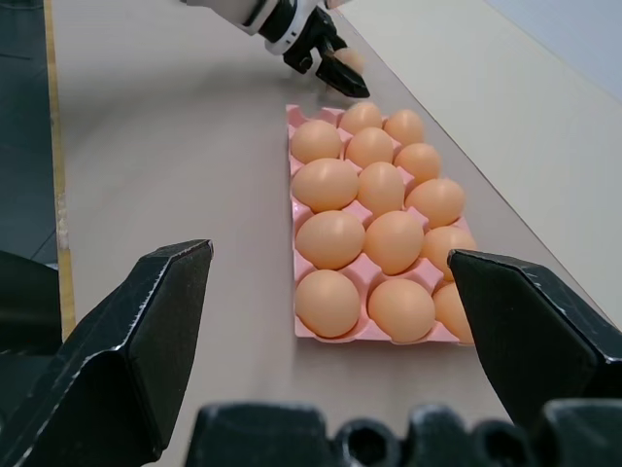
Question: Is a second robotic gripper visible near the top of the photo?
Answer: Yes, another robotic gripper is visible near the top.

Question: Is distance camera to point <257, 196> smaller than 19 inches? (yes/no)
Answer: yes

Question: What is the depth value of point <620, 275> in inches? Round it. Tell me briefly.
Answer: In camera coordinates, point <620, 275> has a depth of 14 inches.

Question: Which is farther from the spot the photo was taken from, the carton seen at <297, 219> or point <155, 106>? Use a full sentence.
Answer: As for the carton seen at <297, 219> and point <155, 106>, the farther away is point <155, 106>.

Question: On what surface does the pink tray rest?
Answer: On the greyish tabletop.

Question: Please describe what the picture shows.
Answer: The picture shows a pink tray filled with light brown eggs on a greyish tabletop, with dark gripper jaws in the foreground and another robotic gripper at the far end of the tray.

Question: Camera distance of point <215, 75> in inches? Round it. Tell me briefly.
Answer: The camera's distance to point <215, 75> comes out to 17 inches.

